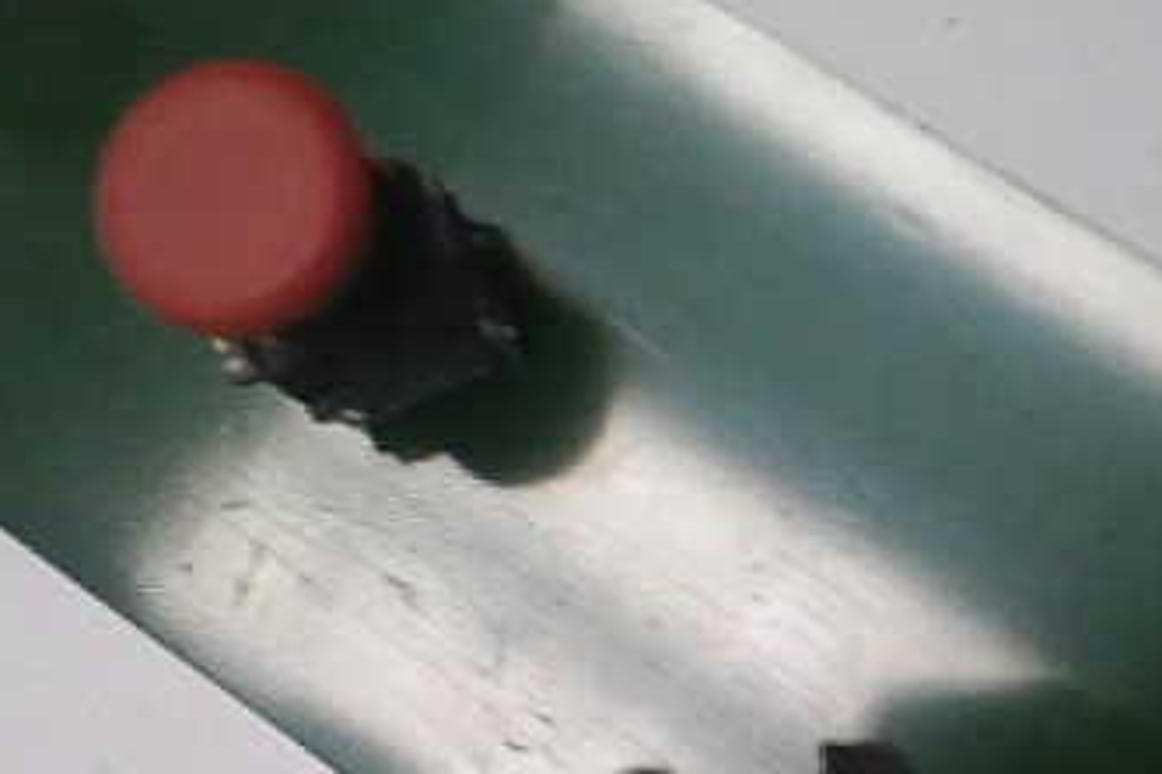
Edge to edge, how wide is the red button @ x=236, y=176? Tell me briefly. A gripper closing on the red button @ x=236, y=176 needs an opening of about 35mm.
How far does the camera sit from the red button @ x=236, y=176? Tell me briefly. The depth of the red button @ x=236, y=176 is 216mm.
